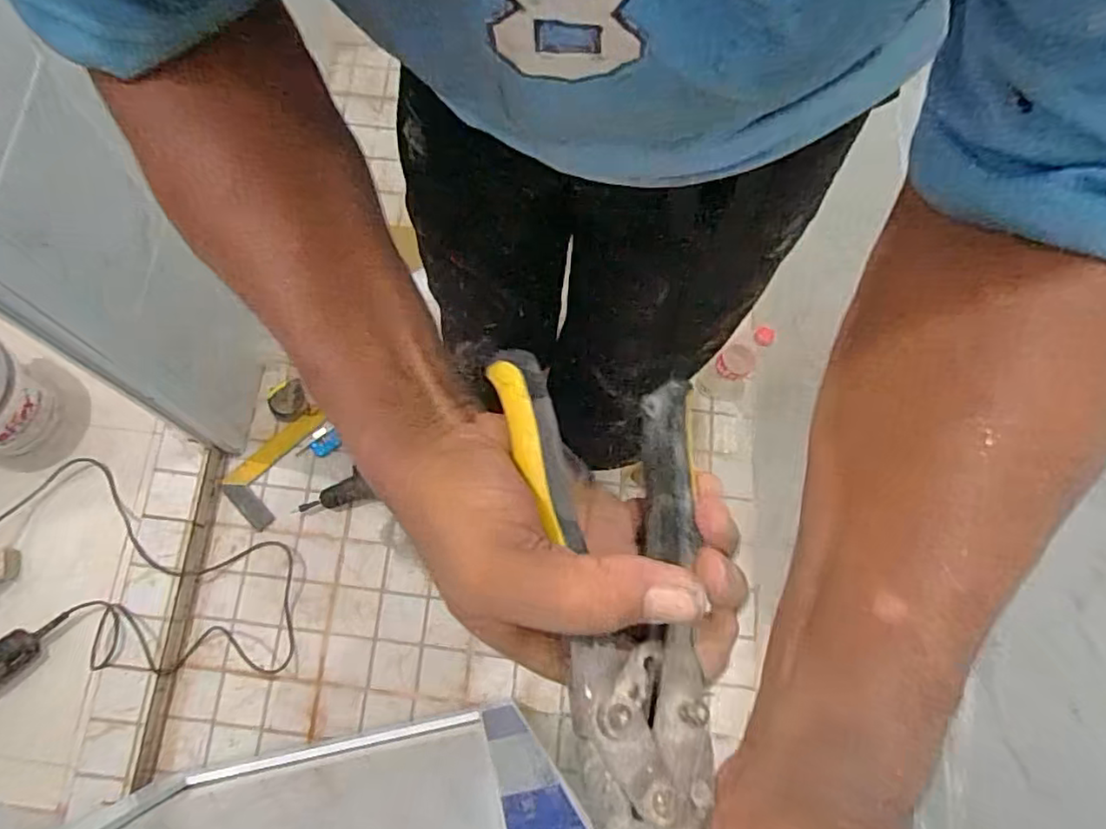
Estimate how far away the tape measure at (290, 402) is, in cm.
122.2
